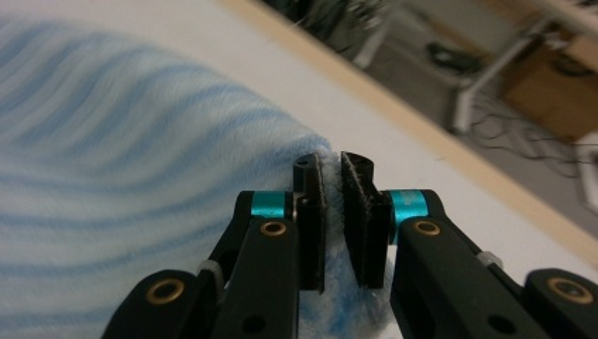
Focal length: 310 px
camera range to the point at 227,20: 0.30 m
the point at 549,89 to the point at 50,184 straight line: 2.16 m
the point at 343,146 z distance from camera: 0.26 m
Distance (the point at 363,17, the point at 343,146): 1.71 m
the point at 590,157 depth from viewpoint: 1.68 m
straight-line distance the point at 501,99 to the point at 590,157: 0.55 m
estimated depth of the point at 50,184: 0.16 m
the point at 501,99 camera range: 1.82 m
